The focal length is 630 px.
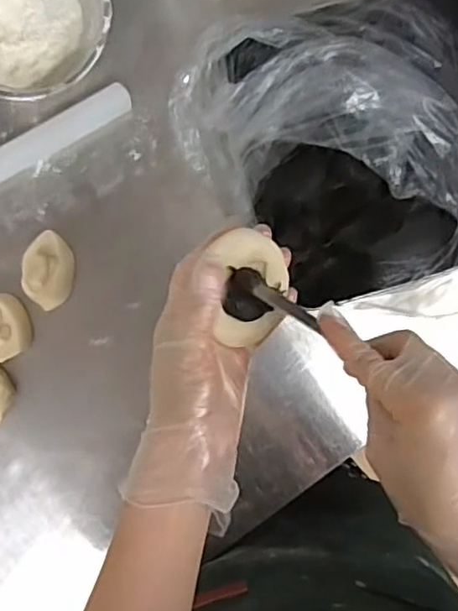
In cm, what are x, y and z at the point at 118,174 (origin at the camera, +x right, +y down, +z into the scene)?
(-10.4, -11.9, 59.3)

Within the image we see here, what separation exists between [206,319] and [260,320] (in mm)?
62

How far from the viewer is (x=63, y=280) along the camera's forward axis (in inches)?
22.02

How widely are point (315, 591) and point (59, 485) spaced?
0.840 ft

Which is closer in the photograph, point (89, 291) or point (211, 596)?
point (211, 596)

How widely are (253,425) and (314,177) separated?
235mm

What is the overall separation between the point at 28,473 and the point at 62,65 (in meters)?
0.378

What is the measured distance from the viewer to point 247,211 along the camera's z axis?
0.560 meters

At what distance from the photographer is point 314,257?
1.887 ft

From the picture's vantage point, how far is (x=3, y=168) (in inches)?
22.70

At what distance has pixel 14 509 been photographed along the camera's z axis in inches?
22.35

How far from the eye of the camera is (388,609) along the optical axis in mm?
478

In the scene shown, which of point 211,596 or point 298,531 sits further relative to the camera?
point 298,531

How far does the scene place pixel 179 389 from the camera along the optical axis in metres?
0.377

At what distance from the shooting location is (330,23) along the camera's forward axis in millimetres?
537

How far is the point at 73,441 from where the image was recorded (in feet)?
1.940

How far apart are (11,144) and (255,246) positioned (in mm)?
296

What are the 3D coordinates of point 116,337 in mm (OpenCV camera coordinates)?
(-111, 34, 603)

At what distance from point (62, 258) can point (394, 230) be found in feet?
0.943

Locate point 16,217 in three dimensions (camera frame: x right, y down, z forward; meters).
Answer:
(-0.198, -0.079, 0.578)
